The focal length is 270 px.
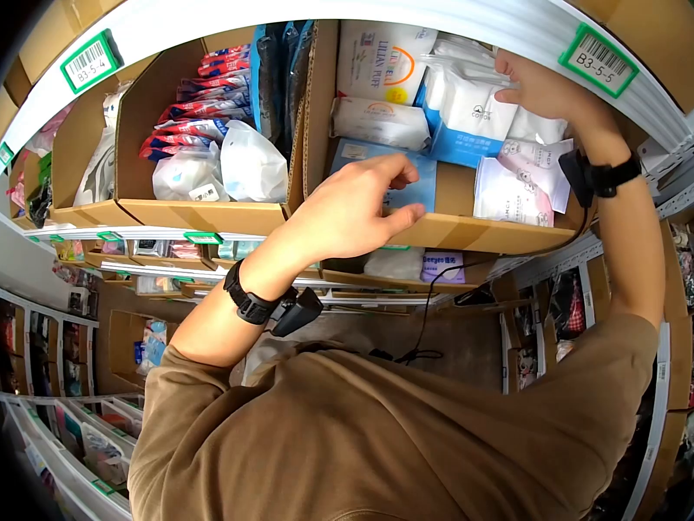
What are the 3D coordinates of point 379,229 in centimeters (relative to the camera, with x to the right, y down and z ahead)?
(2.9, -2.8, 23.9)

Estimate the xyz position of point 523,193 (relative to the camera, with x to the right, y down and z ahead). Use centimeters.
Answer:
(24.9, -9.6, 31.1)

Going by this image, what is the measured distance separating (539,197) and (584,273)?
0.898 m

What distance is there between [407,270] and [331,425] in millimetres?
477

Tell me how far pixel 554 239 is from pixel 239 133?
45.8cm

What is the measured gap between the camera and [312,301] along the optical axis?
287mm

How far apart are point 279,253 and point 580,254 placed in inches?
48.80

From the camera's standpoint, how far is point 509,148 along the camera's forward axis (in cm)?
35.3

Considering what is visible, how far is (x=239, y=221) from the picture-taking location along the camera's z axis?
13.19 inches

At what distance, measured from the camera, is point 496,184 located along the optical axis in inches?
12.64

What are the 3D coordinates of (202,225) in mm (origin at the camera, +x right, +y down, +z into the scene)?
(-223, -52, 364)

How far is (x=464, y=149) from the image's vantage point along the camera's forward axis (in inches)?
14.61

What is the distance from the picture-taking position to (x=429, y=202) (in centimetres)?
38.8

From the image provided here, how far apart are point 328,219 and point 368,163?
2.63 inches

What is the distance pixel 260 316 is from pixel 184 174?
0.793 ft

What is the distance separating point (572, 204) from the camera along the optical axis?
1.018 ft

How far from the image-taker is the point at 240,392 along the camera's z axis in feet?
0.867

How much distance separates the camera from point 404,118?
0.386m
